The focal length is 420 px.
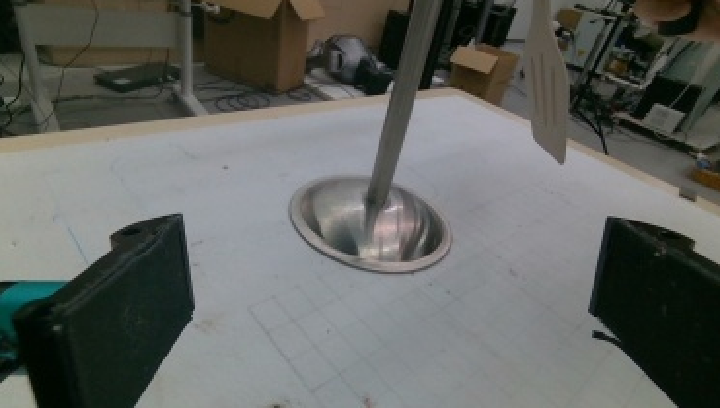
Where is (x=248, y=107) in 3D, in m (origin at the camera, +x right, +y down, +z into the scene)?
(-0.563, -0.484, 2.114)

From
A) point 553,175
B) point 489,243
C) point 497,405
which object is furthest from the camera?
point 553,175

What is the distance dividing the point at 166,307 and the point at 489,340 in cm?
26.0

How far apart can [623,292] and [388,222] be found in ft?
1.009

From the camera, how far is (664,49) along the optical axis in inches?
131.32

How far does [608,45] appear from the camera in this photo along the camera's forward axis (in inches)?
125.68

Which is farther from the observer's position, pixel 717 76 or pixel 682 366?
pixel 717 76

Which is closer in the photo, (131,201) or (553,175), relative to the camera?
(131,201)

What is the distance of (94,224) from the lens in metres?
0.311

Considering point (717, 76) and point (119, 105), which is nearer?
point (119, 105)

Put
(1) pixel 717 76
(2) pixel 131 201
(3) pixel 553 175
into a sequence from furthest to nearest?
(1) pixel 717 76, (3) pixel 553 175, (2) pixel 131 201

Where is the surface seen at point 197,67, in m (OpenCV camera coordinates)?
(-0.953, -0.804, 2.453)

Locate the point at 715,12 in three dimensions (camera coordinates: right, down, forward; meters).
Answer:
(0.248, -0.134, 0.303)

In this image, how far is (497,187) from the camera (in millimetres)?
501

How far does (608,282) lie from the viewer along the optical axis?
3.13 inches

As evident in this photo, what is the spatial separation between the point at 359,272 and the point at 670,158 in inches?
129.27

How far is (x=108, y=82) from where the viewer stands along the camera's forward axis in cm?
196.6

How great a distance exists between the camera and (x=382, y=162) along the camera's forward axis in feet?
1.161

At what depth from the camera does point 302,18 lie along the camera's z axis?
216.2cm

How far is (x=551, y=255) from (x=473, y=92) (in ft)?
8.523

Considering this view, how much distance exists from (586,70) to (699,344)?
379.6 cm

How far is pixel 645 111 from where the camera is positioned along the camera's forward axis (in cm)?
323.6

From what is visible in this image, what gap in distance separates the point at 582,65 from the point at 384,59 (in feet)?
5.779
